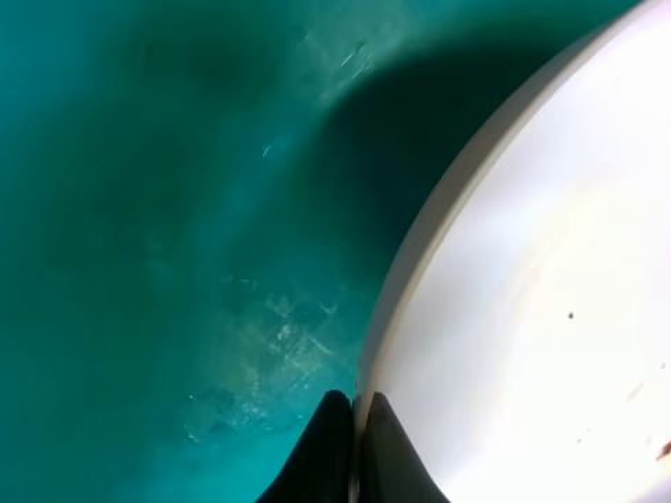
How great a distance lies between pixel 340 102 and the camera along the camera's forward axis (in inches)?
5.99

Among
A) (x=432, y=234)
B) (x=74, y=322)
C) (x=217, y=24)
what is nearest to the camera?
(x=432, y=234)

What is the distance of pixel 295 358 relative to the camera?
0.183 meters

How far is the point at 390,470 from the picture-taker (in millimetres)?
62

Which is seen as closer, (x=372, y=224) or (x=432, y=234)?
(x=432, y=234)

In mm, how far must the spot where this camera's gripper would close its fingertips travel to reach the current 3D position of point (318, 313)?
84

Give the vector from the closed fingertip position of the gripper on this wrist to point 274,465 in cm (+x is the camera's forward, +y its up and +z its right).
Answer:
(10.6, -6.1, -3.0)

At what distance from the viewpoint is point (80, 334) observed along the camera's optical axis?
0.167 metres

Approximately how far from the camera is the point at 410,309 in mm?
97

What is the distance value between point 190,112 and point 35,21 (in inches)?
1.88

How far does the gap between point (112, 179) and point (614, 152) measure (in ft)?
0.481

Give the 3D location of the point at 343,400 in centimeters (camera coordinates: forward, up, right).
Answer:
(8.6, -2.8, 0.2)

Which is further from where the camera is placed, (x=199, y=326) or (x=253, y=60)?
(x=199, y=326)

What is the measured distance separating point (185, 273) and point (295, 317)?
0.145ft

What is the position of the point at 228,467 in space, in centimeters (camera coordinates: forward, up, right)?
(19.8, -9.4, -4.6)

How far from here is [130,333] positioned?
0.170m

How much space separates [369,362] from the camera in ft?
0.315

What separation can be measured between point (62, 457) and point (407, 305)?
0.168 metres

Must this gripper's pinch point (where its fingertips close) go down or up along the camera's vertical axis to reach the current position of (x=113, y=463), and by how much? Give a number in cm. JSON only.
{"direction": "down", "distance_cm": 5.3}

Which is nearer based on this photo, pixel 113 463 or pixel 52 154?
pixel 52 154

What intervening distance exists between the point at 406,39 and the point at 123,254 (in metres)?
0.120

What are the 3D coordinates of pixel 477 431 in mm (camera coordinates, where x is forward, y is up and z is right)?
(116, -47, 37)

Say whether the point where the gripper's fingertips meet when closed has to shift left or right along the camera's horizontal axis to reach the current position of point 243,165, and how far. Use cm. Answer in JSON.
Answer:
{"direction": "left", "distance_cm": 3.4}

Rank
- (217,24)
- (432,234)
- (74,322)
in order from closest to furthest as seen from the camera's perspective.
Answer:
1. (432,234)
2. (217,24)
3. (74,322)

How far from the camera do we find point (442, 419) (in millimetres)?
110

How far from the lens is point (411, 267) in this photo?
9.5cm

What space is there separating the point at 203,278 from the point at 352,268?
0.180 feet
